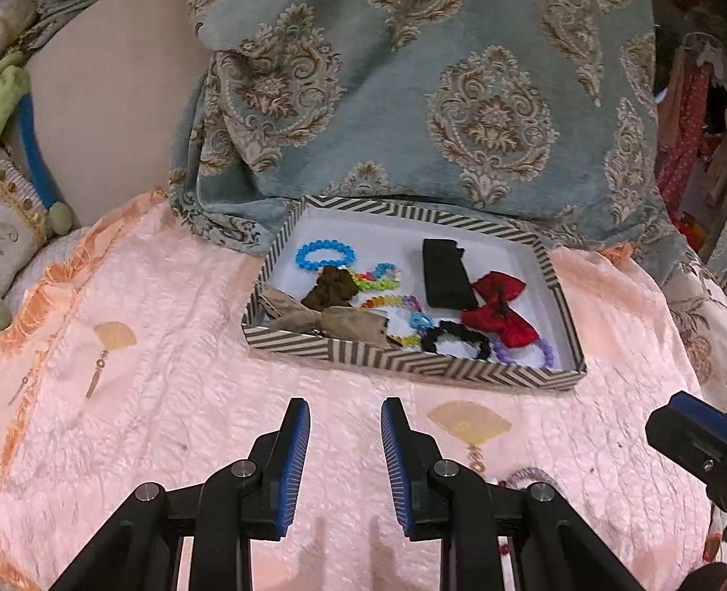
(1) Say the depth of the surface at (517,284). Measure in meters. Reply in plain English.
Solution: The distance between the lens and the surface at (517,284) is 0.35 m.
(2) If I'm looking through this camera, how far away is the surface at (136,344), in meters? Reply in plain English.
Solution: The range from the camera to the surface at (136,344) is 0.28 m.
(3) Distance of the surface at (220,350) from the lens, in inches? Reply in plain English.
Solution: The range from the camera to the surface at (220,350) is 11 in.
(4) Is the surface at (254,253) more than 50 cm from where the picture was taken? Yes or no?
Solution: no
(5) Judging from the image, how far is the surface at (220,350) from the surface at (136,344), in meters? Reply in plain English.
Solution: Straight-line distance, the surface at (220,350) to the surface at (136,344): 0.11 m.
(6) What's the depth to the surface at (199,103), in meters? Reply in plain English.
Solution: The estimated depth of the surface at (199,103) from the camera is 0.37 m.
